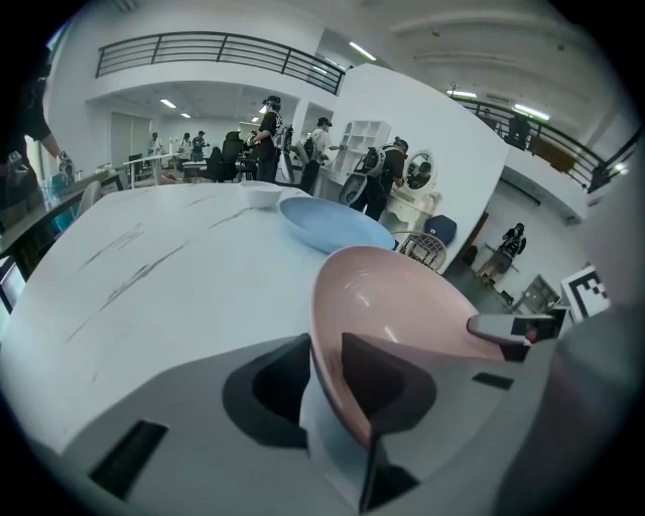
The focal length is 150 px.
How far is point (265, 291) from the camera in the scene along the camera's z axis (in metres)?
0.152

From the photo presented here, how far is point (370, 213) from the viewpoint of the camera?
5.965ft

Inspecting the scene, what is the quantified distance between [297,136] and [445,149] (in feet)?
10.934

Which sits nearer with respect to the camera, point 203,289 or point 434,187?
point 203,289

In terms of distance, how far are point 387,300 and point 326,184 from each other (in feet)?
9.961

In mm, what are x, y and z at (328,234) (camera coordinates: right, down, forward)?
(13, -53, 307)

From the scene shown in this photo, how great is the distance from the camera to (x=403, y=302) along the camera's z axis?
0.673 ft

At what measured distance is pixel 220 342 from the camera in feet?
0.322

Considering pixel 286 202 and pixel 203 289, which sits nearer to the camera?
pixel 203 289

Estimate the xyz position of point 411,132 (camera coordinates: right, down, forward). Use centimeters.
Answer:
(141.2, -201.5, 177.7)

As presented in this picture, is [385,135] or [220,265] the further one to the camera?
[385,135]

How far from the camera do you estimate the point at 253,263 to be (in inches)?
7.00

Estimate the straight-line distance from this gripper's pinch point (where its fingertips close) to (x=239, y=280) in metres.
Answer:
0.110

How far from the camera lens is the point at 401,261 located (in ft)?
0.702

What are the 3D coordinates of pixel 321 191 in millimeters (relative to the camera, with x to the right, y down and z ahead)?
(3, -1377, 2919)

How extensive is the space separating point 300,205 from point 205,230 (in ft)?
0.704

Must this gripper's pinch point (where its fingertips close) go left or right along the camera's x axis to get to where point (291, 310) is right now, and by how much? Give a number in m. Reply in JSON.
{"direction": "left", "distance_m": 0.037}

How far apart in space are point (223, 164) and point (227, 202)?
238.8 centimetres

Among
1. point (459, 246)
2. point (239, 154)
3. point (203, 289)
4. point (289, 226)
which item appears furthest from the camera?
point (239, 154)

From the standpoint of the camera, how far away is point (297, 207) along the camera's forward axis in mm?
339

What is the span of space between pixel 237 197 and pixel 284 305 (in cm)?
34.1

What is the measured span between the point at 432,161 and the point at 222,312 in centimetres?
265.6

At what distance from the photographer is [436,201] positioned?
172.6 centimetres

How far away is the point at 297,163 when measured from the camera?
3004mm

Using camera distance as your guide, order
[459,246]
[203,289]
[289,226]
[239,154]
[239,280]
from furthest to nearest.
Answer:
1. [239,154]
2. [459,246]
3. [289,226]
4. [239,280]
5. [203,289]

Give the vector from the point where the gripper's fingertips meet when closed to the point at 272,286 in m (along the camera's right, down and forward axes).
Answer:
(-0.061, -0.025, 0.049)
